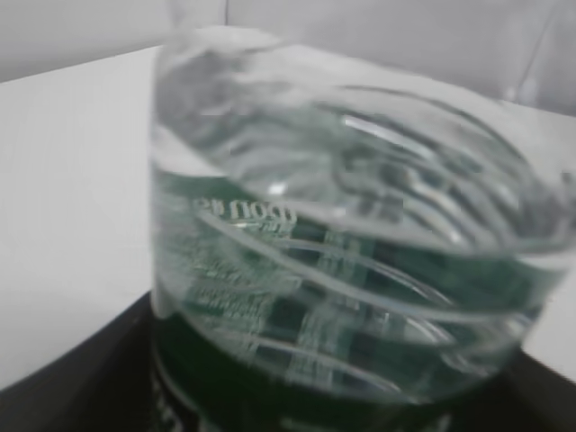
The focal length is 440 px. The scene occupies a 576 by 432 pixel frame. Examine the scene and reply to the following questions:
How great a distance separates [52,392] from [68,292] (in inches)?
3.83

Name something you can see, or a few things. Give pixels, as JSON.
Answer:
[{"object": "bottle", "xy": [342, 270]}]

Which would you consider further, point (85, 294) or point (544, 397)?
point (85, 294)

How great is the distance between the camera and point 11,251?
0.563 ft

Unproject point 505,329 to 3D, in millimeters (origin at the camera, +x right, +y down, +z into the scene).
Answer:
(92, 55, 190)

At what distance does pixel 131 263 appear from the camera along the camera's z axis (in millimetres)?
178

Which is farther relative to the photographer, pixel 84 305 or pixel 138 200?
pixel 138 200

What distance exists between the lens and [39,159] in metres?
0.24

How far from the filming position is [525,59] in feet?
1.64

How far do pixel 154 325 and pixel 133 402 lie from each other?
0.02 metres

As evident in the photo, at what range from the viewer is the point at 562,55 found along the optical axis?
492 millimetres

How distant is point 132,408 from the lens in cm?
9.0

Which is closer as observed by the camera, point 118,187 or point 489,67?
point 118,187

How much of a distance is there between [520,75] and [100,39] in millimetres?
450

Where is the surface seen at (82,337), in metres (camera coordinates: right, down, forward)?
(-0.066, 0.044, 0.143)

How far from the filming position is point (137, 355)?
0.300ft

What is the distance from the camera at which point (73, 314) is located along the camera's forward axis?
0.494 ft

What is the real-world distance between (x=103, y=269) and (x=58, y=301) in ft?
0.07
